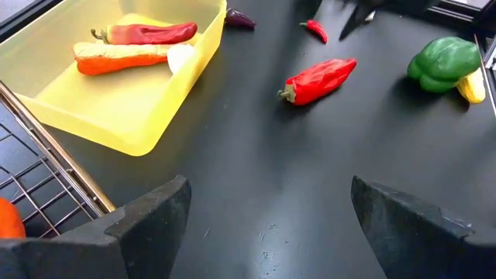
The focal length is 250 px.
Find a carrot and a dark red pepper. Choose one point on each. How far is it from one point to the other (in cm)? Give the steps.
Carrot: pixel (102, 58), depth ≈ 32.1 cm
Dark red pepper: pixel (322, 77), depth ≈ 34.8 cm
Offset in the image plane ≈ 29.2 cm
Depth offset = 34.8 - 32.1 = 2.7 cm
Distance = √(offset in the image plane² + depth offset²) = √(29.2² + 2.7²) = 29.3 cm
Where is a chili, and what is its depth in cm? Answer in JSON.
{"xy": [135, 34], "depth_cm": 34.9}
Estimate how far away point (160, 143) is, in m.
0.30
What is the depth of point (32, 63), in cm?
29.5
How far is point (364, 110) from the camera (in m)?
0.36
